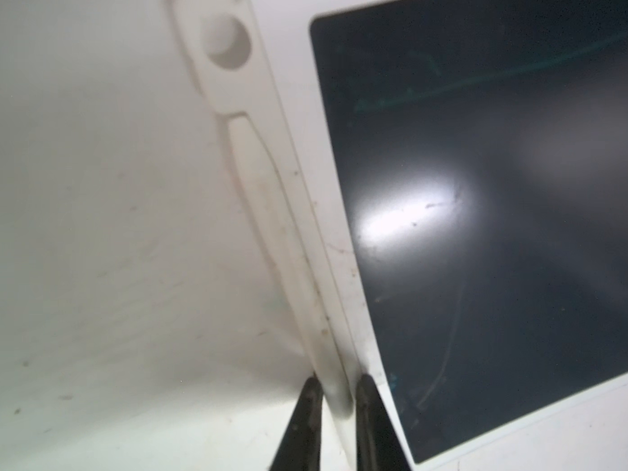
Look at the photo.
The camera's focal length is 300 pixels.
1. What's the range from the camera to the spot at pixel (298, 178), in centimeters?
6.6 cm
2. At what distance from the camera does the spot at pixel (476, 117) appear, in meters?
0.067 m
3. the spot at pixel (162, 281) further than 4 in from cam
no
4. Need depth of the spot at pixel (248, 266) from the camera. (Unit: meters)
0.070 m
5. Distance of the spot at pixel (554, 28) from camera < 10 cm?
yes
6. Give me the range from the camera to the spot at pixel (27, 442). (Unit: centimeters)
8.7 cm
